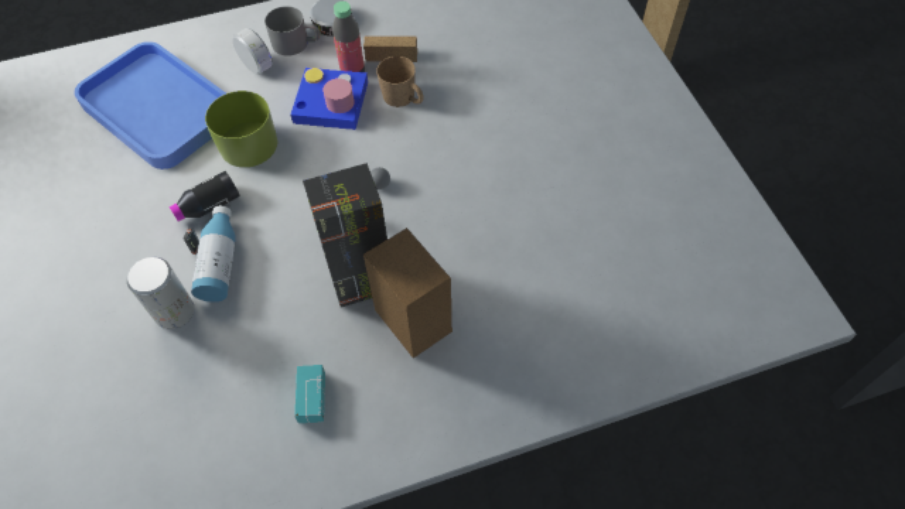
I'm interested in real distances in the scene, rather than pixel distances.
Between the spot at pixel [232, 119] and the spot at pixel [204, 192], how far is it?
193 mm
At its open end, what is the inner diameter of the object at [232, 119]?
110 mm
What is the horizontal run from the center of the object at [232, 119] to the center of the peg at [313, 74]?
185 mm
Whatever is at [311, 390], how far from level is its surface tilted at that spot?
0 degrees
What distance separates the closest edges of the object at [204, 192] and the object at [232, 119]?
36 mm
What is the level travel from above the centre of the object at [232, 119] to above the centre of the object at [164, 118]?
209 mm
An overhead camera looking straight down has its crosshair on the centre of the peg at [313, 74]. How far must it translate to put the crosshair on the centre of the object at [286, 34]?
139 mm
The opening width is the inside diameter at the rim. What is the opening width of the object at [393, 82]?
69 mm
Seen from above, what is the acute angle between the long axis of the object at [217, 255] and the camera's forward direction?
1 degree
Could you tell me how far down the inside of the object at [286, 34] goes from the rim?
58 mm
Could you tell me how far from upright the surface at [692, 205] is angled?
90 degrees
